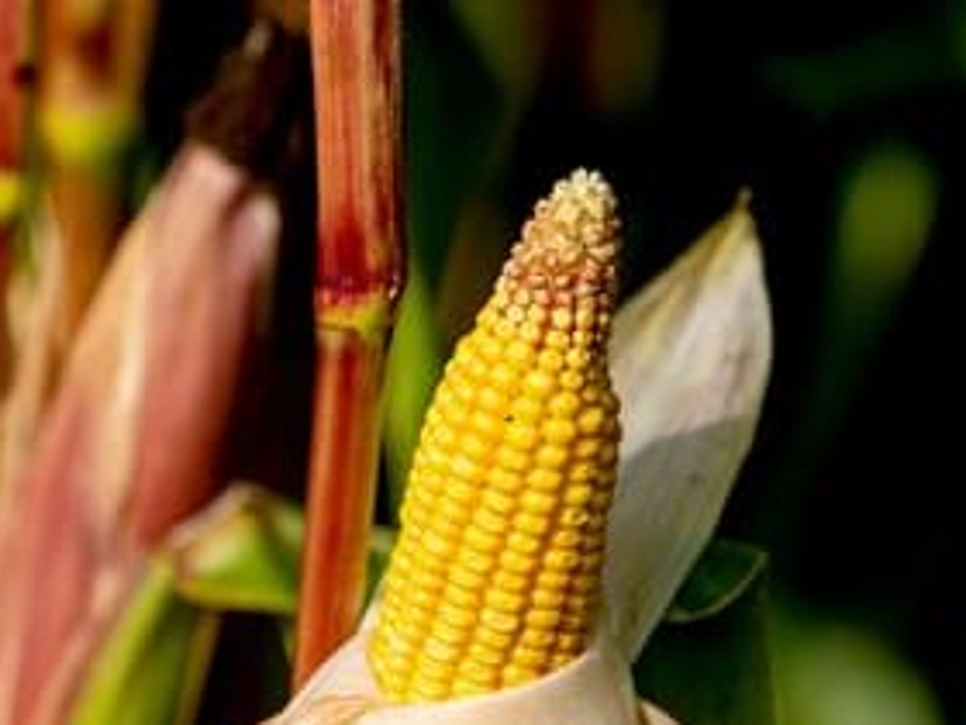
Q1. Does the corn cob seen at 508,471 stretch wider than 8.9 cm? Return a boolean.
A1. false

Q2. Let me know the depth of the corn cob seen at 508,471. I need it in centimetres.
A2. approximately 87 cm

Q3. Please determine how far apart the pale husk leaf seen at 681,416 and the corn cob seen at 508,471 are. I need it in centimetres.
A3. approximately 14 cm

